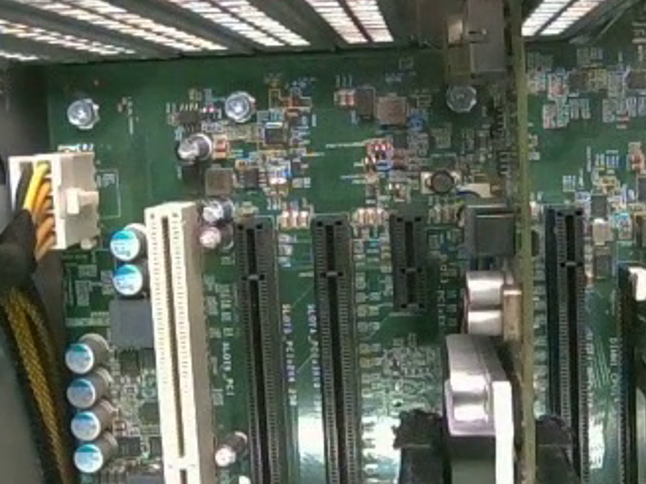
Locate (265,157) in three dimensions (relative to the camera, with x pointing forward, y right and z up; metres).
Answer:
(0.210, -0.015, 0.023)

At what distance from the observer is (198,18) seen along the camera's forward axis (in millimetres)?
146

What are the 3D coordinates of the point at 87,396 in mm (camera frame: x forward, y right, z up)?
(222, -62, -41)

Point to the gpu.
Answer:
[481,423]

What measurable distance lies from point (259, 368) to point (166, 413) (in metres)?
0.026

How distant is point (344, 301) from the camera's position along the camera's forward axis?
21.3 cm

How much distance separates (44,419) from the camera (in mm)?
220

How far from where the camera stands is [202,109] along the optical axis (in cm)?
21.1

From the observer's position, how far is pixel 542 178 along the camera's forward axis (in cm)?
20.1

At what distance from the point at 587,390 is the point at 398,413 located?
52 millimetres

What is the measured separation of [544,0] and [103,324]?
0.148 m

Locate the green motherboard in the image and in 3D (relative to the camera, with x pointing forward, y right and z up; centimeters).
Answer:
[305, 157], at (20.9, -0.4, 2.3)

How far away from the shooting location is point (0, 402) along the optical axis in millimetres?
210

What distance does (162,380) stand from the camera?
0.210 metres

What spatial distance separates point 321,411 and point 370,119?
0.264 feet

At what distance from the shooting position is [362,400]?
0.216 metres
